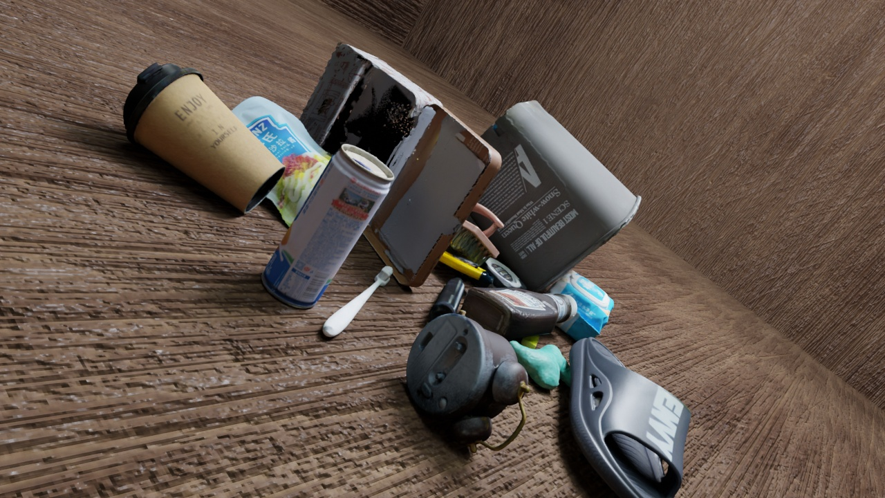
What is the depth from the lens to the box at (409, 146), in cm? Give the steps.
Edge pixels: (303, 109), (463, 223)
Physical span across the line of sight ≈ 23.1 cm
Apparent span = √((463 − 303)² + (223 − 109)²) = 196 px
Focal length ≈ 630 px
Distance = focal length × physical span / apparent span = 630 × 23.1 / 196 = 74.2 cm
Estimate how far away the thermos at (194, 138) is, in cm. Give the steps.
Edge pixels: (132, 87), (279, 180)
Physical span across the line of sight ≈ 16.6 cm
Apparent span = √((279 − 132)² + (180 − 87)²) = 174 px
Distance = focal length × physical span / apparent span = 630 × 16.6 / 174 = 60.1 cm
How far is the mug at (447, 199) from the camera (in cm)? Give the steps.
Edge pixels: (412, 187), (472, 187)
Physical span across the line of sight ≈ 9.3 cm
Apparent span = 472 − 412 = 60 px
Distance = focal length × physical span / apparent span = 630 × 9.3 / 60 = 97.7 cm
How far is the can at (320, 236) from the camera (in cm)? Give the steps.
Edge pixels: (373, 155), (281, 302)
Physical span across the line of sight ≈ 14.3 cm
Apparent span = √((373 − 281)² + (302 − 155)²) = 173 px
Distance = focal length × physical span / apparent span = 630 × 14.3 / 173 = 52.1 cm
